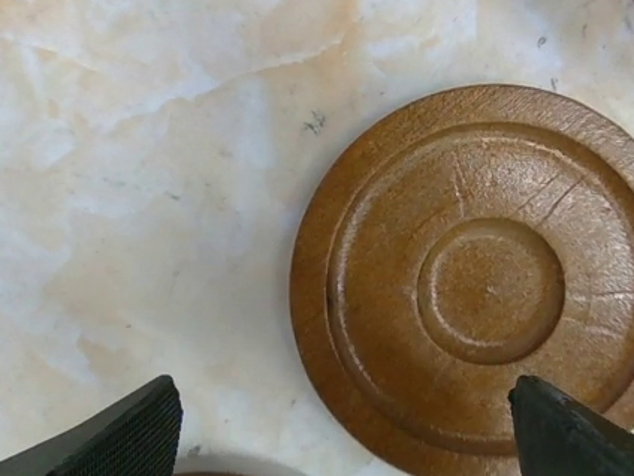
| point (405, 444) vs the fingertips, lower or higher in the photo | lower |
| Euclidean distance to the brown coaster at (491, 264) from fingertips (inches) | 2 |
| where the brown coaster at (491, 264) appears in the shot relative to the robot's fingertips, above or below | above |
